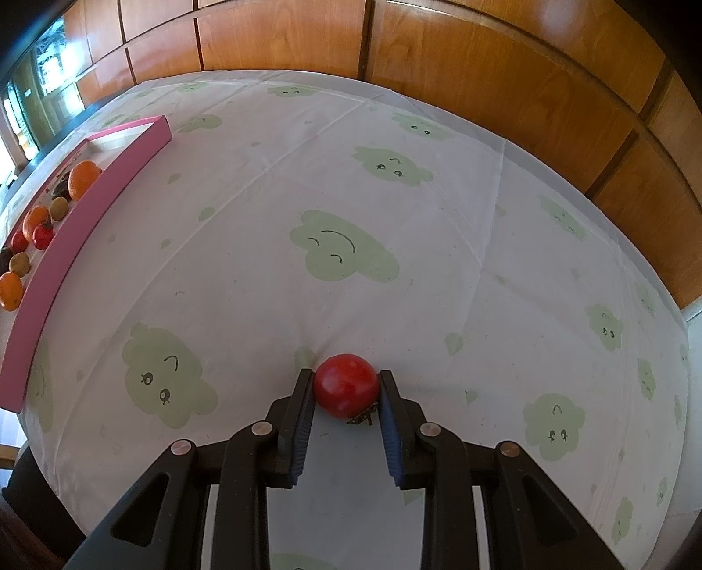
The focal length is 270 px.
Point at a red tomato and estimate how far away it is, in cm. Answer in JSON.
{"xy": [345, 386], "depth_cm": 10.4}
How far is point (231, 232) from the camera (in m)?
0.153
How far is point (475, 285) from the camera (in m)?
0.154
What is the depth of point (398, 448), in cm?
7.4
